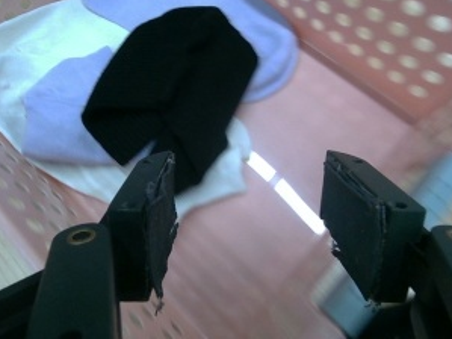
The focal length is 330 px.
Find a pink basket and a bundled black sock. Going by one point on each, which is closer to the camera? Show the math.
Pink basket: pixel (417, 70), depth ≈ 18.3 cm
Bundled black sock: pixel (170, 87), depth ≈ 20.3 cm
Depths: 18.3 < 20.3
Closer: pink basket
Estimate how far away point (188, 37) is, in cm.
22.1
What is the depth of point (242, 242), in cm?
20.1
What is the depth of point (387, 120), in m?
0.212
